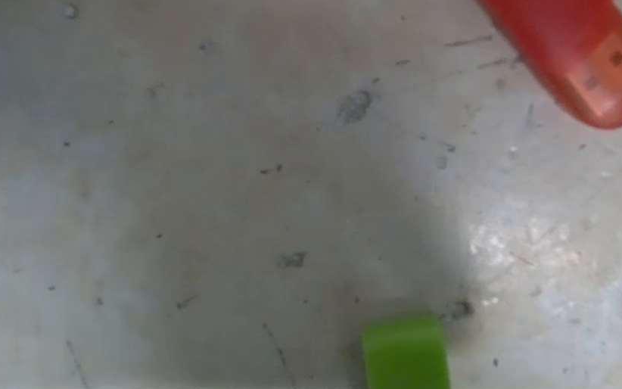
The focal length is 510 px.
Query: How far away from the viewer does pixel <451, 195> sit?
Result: 106 mm
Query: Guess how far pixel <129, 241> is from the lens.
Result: 113 mm
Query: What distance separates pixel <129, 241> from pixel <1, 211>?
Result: 26 mm
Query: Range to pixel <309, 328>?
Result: 118 mm
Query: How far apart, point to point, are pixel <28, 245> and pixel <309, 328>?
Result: 62 mm
